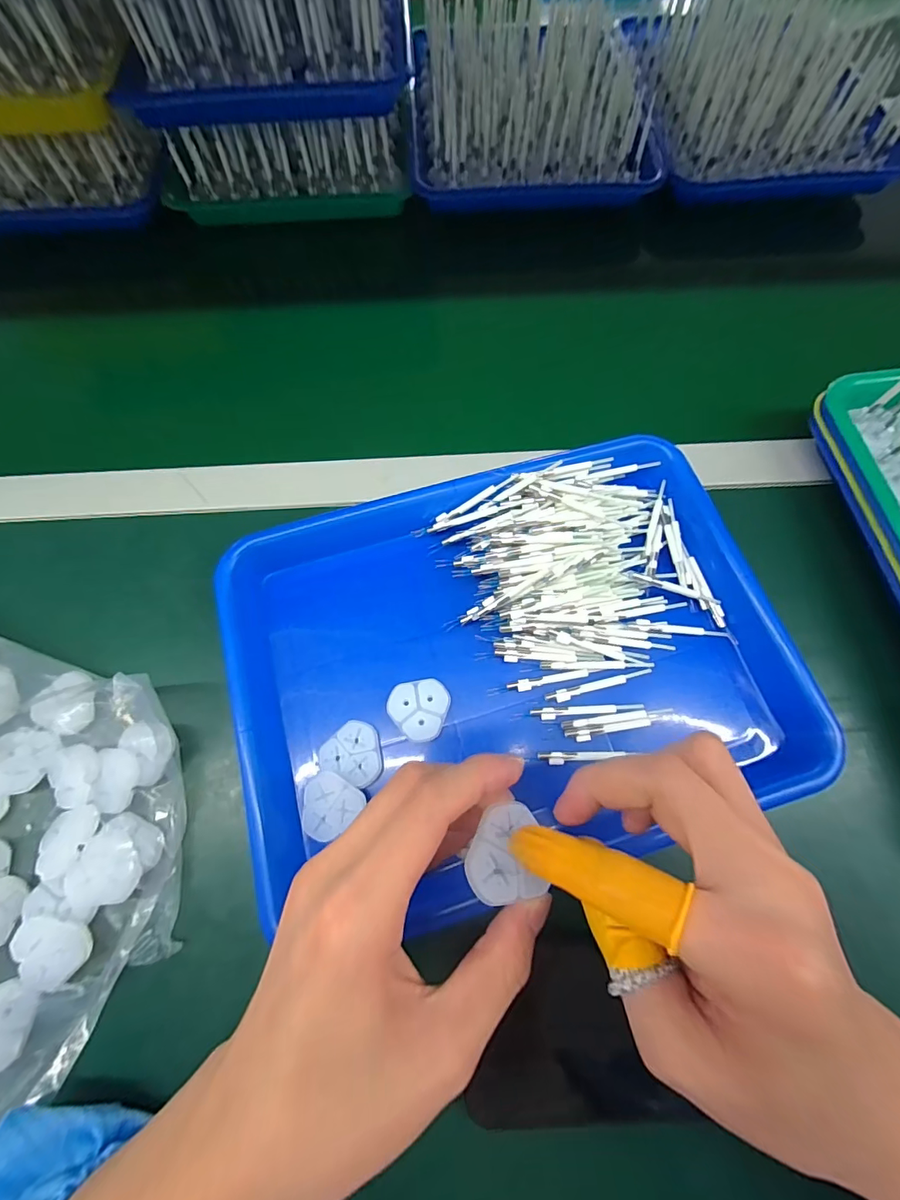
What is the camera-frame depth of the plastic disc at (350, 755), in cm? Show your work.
Opposite edges: (357, 720), (357, 788)
Physical size across the line of sight ≈ 4.1 cm
Size in the image = 788 - 720 = 68 px
Focal length ≈ 460 px
Distance from the camera = focal length · physical size / size in the image = 460 · 4.1 / 68 = 27.7 cm
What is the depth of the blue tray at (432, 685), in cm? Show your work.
Opposite edges: (250, 853), (830, 707)
Physical size across the line of sight ≈ 37.3 cm
Size in the image = √((830 - 250)² + (853 - 707)²) = 598 px
Distance from the camera = focal length · physical size / size in the image = 460 · 37.3 / 598 = 28.7 cm
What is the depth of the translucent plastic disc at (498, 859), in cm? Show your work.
Opposite edges: (492, 805), (512, 905)
Physical size across the line of sight ≈ 4.1 cm
Size in the image = √((512 - 492)² + (905 - 805)²) = 102 px
Distance from the camera = focal length · physical size / size in the image = 460 · 4.1 / 102 = 18.5 cm
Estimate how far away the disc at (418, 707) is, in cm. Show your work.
Opposite edges: (418, 680), (418, 744)
Physical size across the line of sight ≈ 3.9 cm
Size in the image = 744 - 680 = 64 px
Distance from the camera = focal length · physical size / size in the image = 460 · 3.9 / 64 = 28.0 cm
